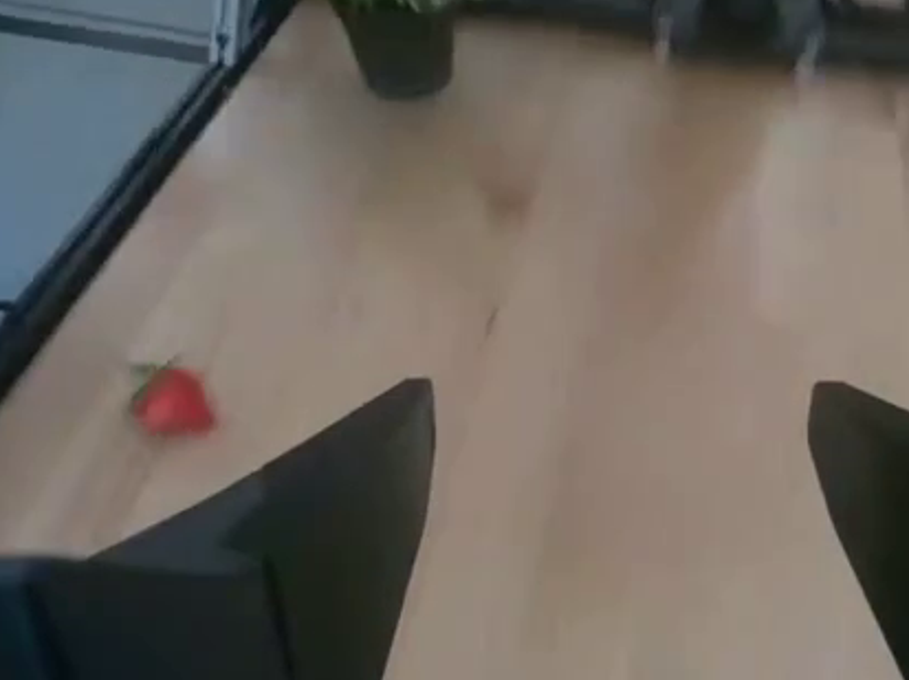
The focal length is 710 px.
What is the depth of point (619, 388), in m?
0.37
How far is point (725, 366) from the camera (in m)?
0.37
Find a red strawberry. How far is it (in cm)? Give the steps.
Location: (170, 406)
Endpoints: (133, 399), (207, 399)
Apparent size = 207 - 133 = 74 px
True size ≈ 3.4 cm
Depth = focal length * true size / apparent size = 710 * 3.4 / 74 = 32.6 cm
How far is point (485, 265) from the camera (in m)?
0.41
